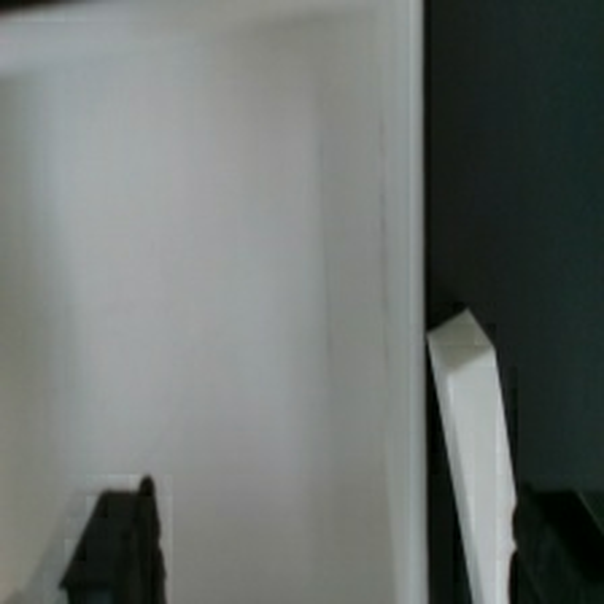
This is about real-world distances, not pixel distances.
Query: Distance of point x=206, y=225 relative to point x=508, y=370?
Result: 0.150 m
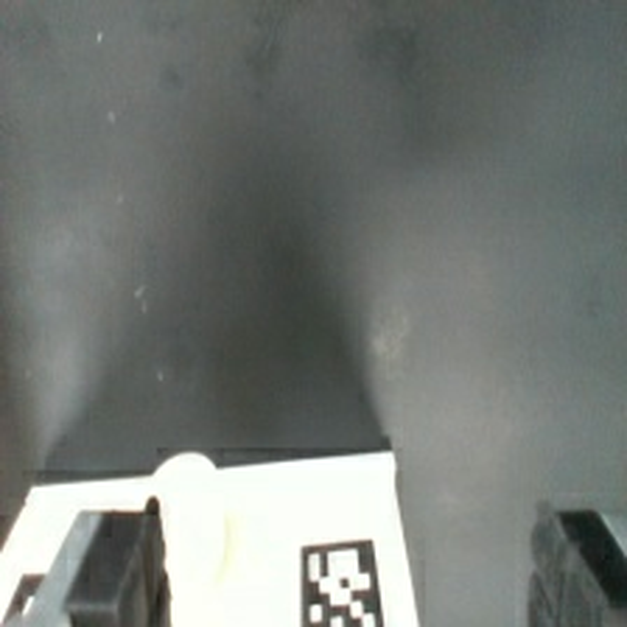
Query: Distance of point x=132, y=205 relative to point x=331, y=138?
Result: 0.055 m
